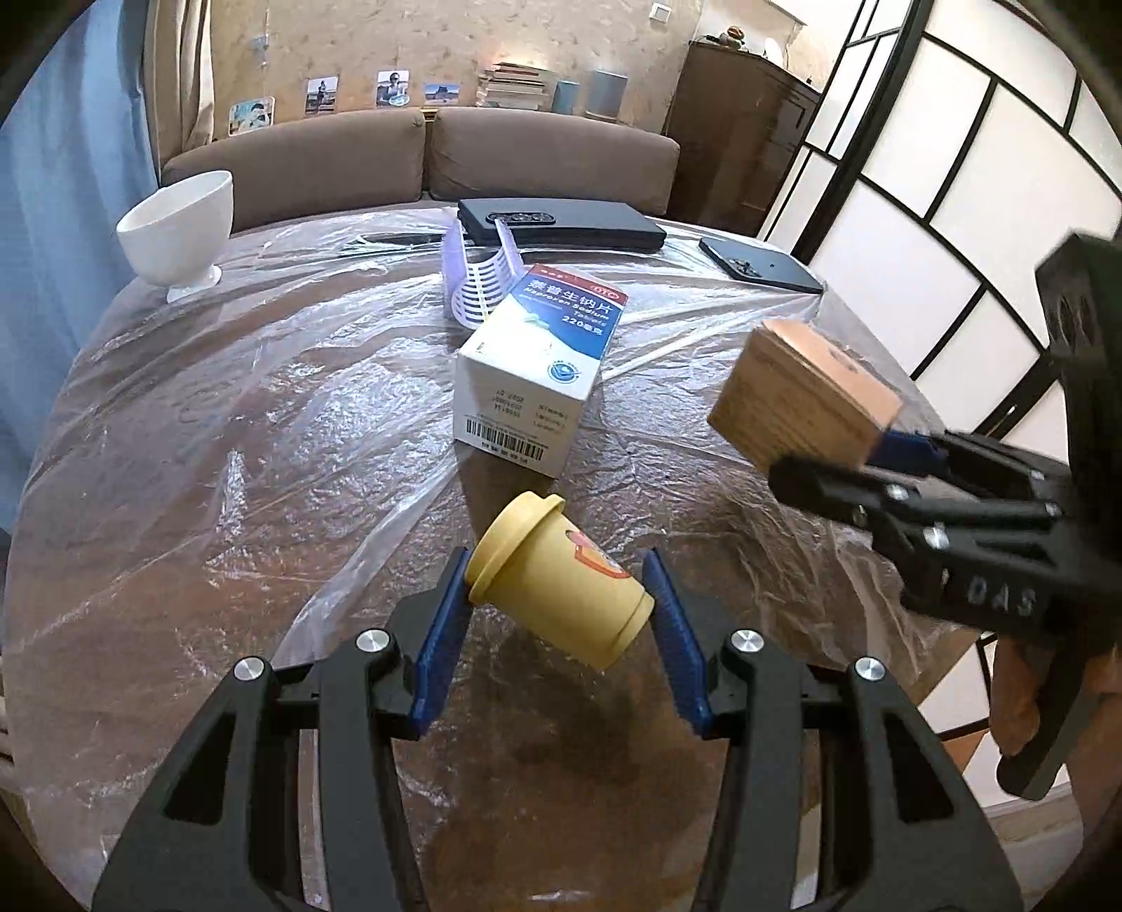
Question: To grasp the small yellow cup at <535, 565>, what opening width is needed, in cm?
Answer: 3cm

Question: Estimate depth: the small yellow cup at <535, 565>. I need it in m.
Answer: 0.10m

